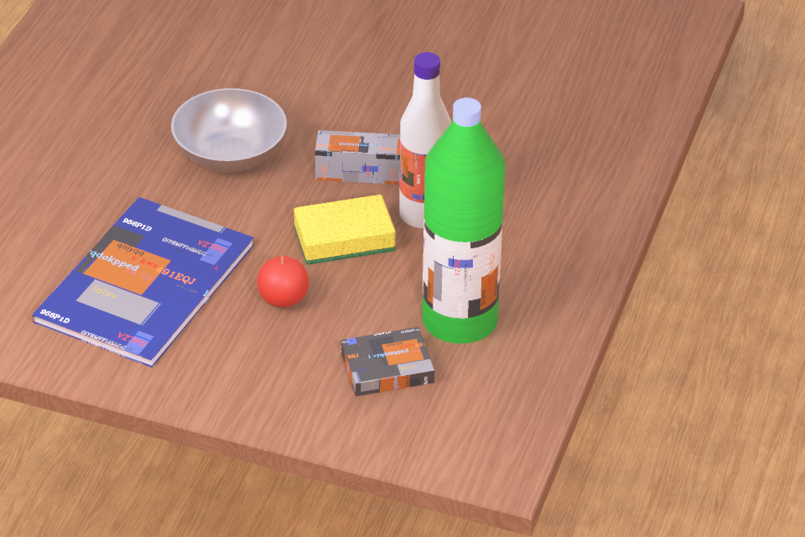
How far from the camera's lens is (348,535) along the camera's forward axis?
145.78 inches

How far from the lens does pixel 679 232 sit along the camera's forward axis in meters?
4.21

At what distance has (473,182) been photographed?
8.854ft

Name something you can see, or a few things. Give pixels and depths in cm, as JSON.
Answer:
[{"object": "bowl", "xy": [229, 129], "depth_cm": 312.8}, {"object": "bottle", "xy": [420, 136], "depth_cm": 291.0}]

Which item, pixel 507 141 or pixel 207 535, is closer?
pixel 507 141

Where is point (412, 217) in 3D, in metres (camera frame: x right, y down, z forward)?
(0.012, -0.061, 2.997)

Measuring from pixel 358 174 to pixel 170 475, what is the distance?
902mm

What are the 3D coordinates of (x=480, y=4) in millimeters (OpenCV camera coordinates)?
(105, -353, 3340)

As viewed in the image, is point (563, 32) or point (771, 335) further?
point (771, 335)

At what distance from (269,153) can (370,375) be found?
38.8 cm

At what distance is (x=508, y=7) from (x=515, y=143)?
0.29m

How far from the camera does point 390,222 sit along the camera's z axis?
296.1 centimetres

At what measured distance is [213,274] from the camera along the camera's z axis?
2.92 metres

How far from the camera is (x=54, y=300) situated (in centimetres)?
288.5

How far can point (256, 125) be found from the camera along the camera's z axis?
10.243 feet

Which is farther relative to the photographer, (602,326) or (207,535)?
(207,535)

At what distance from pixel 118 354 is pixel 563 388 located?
50.6cm

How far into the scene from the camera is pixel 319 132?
3060 millimetres
